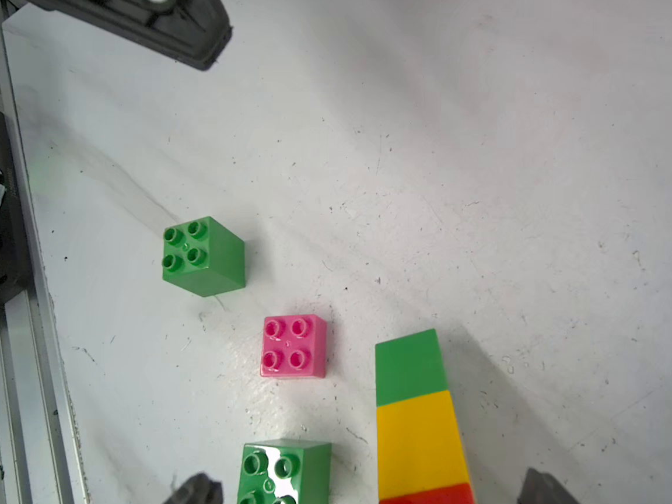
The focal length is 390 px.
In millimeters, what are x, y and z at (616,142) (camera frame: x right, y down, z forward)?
(161, -58, 214)

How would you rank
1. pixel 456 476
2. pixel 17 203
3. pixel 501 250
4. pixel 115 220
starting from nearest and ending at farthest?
pixel 456 476 → pixel 501 250 → pixel 115 220 → pixel 17 203

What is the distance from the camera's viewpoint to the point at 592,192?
20.9 centimetres

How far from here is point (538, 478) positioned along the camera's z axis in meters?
0.09

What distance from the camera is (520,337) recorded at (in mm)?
196

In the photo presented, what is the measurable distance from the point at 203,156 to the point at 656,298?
30.8 centimetres

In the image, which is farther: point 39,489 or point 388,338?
point 39,489

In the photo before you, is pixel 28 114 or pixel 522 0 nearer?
pixel 522 0

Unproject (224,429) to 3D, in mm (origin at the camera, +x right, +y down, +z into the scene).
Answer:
(-65, 98, 235)

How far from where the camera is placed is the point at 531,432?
0.591 ft

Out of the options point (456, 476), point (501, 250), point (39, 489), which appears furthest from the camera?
point (39, 489)

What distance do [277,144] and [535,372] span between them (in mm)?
222

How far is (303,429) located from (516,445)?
113 mm

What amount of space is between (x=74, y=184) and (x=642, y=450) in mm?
430

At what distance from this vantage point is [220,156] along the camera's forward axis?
31.2cm

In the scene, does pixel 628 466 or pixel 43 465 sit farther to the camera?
pixel 43 465

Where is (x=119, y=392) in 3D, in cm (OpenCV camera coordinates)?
(-14.1, 8.8, 26.9)

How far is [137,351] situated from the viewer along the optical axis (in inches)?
10.85

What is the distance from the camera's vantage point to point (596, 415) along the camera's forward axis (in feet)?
0.57

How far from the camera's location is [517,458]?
178mm

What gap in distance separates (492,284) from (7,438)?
0.34 metres

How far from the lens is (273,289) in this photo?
256 mm

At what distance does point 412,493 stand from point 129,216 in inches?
11.29
